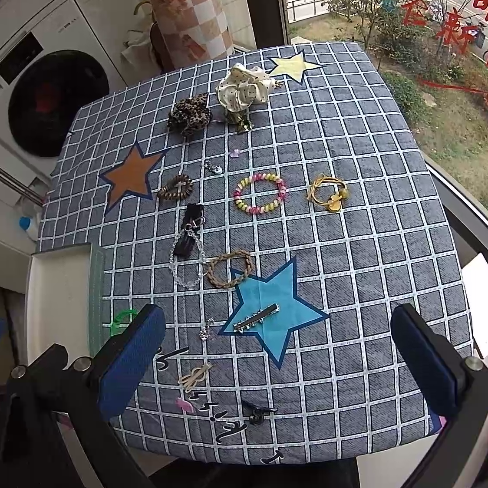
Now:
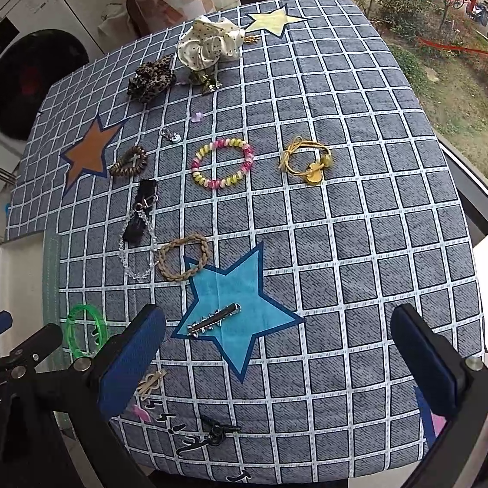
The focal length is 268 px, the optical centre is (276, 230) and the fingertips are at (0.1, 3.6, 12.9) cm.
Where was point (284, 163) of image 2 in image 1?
[311, 195]
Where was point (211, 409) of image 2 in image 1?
[252, 395]
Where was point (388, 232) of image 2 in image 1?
[391, 248]
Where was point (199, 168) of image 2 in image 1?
[241, 197]
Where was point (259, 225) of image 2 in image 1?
[293, 243]
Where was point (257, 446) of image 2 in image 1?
[290, 426]
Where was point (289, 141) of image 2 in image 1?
[314, 177]
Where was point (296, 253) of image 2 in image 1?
[322, 264]
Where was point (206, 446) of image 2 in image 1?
[245, 430]
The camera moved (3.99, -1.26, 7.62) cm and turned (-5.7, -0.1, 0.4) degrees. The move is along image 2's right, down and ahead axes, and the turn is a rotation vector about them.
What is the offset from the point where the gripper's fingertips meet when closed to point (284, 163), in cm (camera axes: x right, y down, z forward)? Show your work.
In image 1: (311, 195)
Lens distortion: small
Corrected for the turn = (311, 195) rotated by (5.7, 0.1, -0.4) degrees = (312, 167)
Shift in x = 312 - 284 = 28 px
Pixels from centre = 312 - 276 = 36 px
Depth = (focal length * move right - pixels from centre * move ahead) / shift = (268 * 3.99 - 36 * 7.62) / 28 = (1069.32 - 274.32) / 28 = 795 / 28 = 28.4 cm
Right of the camera ≈ 0.9 cm
Down from the camera ≈ -7.3 cm
From the fingertips = (right, down, depth) - fingertips = (0.9, -7.3, 28.4) - (0.1, 3.6, 12.9) = (0.8, -10.9, 15.5) cm
Would closing now pinch that exact spot? no
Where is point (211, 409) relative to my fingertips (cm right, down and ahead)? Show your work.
In image 1: (252, 395)
Lens distortion: too large to triangulate
Depth ≈ 22.9 cm
Right of the camera ≈ -6.8 cm
Down from the camera ≈ 18.8 cm
From the fingertips = (right, down, depth) - fingertips = (-6.8, 18.8, 22.9) - (0.1, 3.6, 12.9) = (-6.9, 15.2, 10.0) cm
Would closing now pinch that exact spot? no
